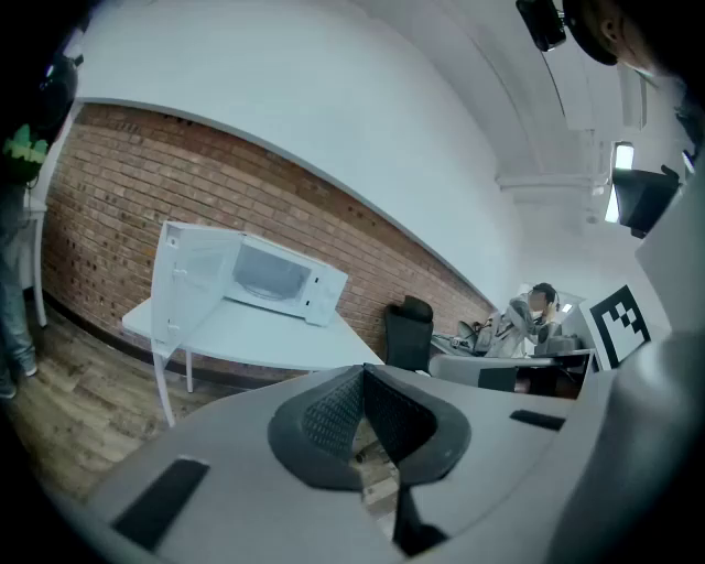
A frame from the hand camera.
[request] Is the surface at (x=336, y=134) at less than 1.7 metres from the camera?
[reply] yes
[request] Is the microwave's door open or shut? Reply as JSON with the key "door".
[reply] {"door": "open"}
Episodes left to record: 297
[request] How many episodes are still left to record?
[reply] There are 297 episodes left to record.
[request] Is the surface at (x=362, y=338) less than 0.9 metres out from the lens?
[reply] no
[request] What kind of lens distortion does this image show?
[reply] Strong fisheye distortion
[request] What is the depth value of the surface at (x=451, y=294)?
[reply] 1.69 metres
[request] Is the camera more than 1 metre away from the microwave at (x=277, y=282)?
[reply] no
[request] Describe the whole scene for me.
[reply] The view is of an indoor room with a wood-look floor and a brick wall that is white higher up. A white microwave sits on a white table against the bricks, with the dark jaws of a gripper in the foreground. Further back on the right there is a black chair and a person near some desks.
